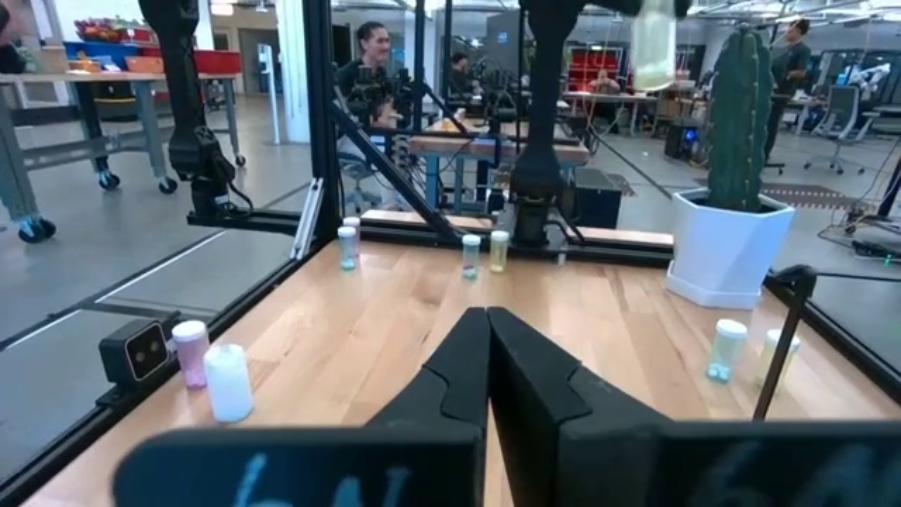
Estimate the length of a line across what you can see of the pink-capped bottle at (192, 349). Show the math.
Real span ~ 6.6 cm
Opposite edges: (187, 321), (200, 388)
Span in the image = sqrt((200 - 187)**2 + (388 - 321)**2) = 68 px
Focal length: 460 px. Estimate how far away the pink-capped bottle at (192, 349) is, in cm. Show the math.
Depth = focal length * real span / span in the image = 460 * 6.6 / 68 = 44.6 cm
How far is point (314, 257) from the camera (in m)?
0.75
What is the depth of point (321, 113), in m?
0.76
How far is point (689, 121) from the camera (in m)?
4.68
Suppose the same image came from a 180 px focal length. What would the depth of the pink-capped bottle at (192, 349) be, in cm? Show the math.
Depth = focal length * real span / span in the image = 180 * 6.6 / 68 = 17.5 cm
